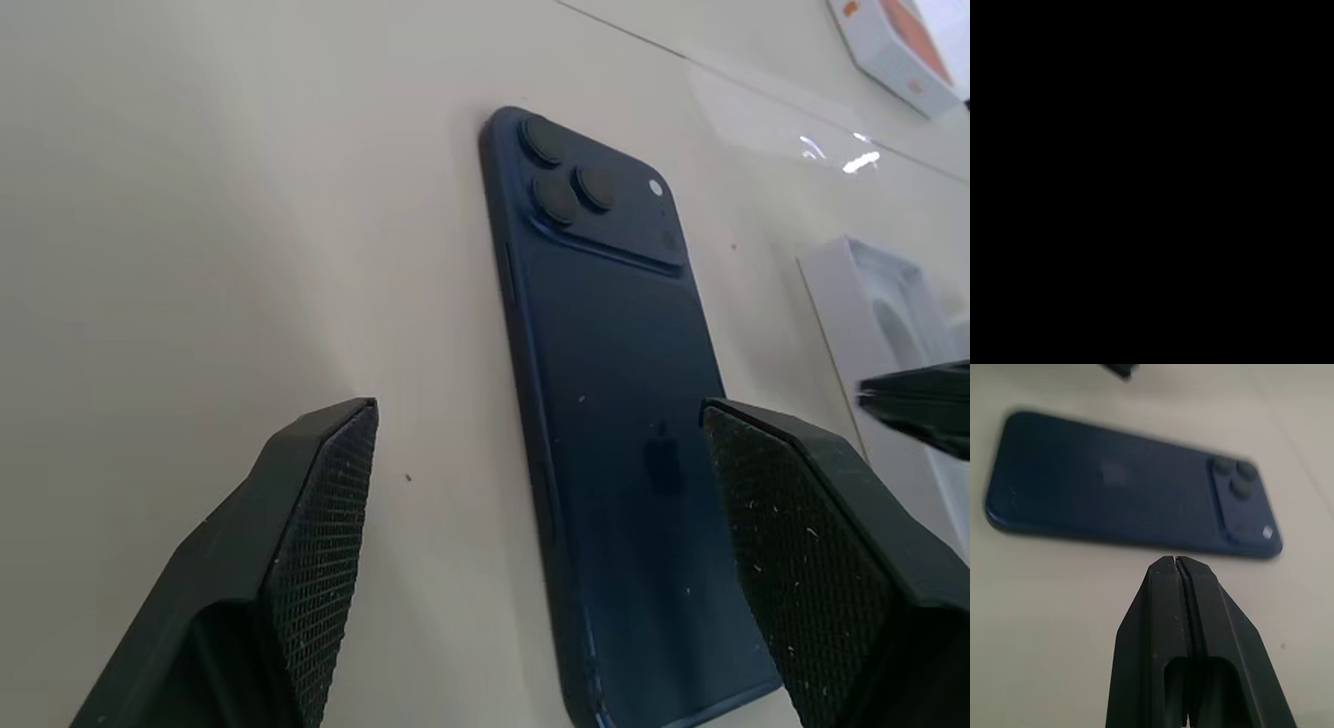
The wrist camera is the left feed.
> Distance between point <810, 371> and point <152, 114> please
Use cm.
23.4 centimetres.
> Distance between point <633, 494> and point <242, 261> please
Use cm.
9.8 centimetres.
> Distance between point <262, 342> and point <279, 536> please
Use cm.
5.4 centimetres.
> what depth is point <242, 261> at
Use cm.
11.3 centimetres.
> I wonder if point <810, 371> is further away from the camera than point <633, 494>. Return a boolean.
True
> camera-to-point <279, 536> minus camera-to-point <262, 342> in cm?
-4.5 centimetres.
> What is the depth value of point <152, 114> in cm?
11.3 centimetres.
